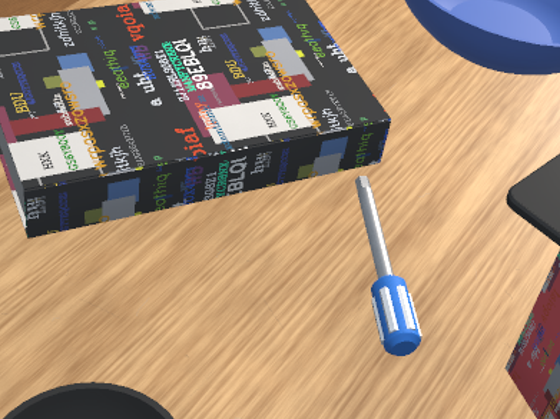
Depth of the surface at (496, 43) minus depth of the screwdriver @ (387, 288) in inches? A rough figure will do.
4

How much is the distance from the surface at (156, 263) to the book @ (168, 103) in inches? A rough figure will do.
4

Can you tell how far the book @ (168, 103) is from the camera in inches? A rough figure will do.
22

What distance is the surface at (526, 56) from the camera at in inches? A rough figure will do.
24

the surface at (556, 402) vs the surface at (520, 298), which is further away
surface at (520, 298)

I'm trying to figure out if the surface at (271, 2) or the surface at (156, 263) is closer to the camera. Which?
surface at (156, 263)

